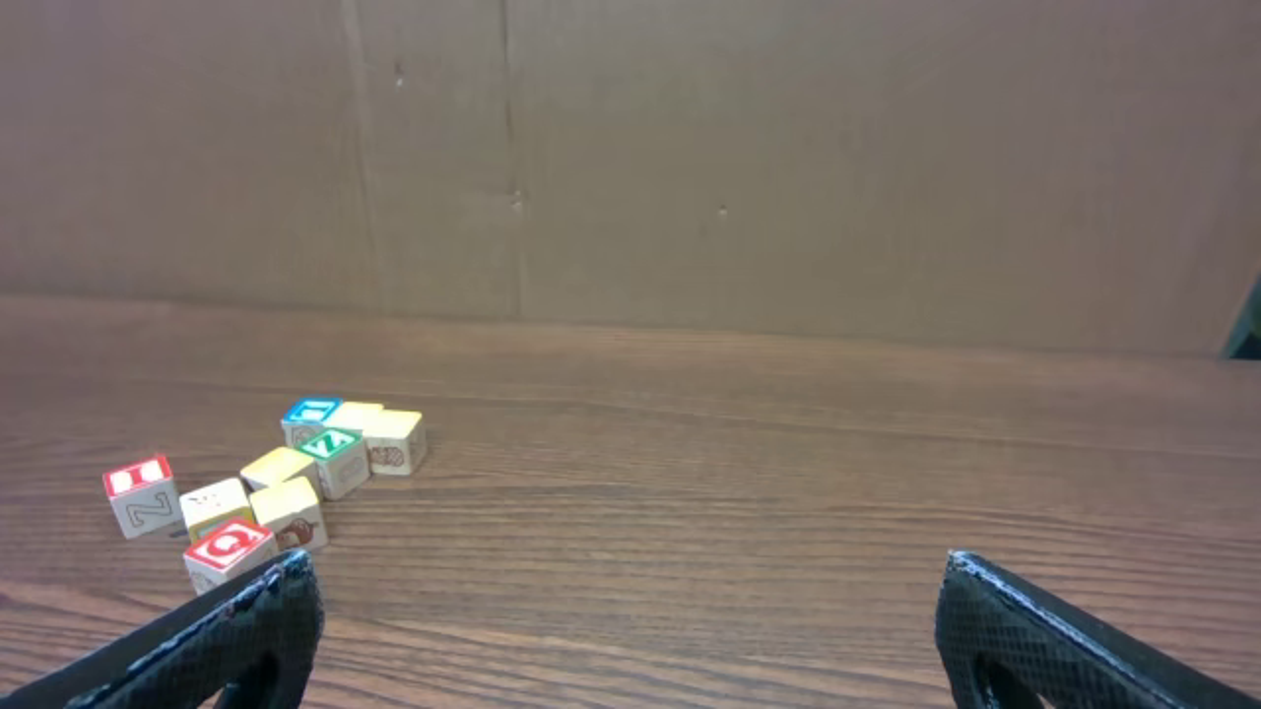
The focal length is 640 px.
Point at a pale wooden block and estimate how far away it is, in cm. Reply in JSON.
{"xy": [142, 493], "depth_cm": 35.7}
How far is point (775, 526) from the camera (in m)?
0.379
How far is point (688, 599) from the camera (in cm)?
32.9
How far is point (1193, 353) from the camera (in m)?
0.599
